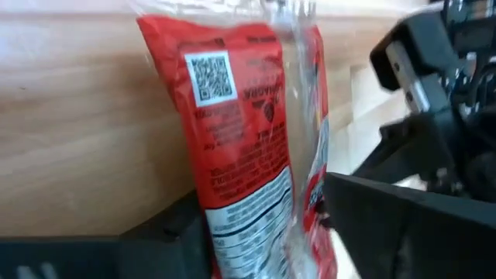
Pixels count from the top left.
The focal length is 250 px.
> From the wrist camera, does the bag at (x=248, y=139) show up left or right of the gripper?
Hmm, left.
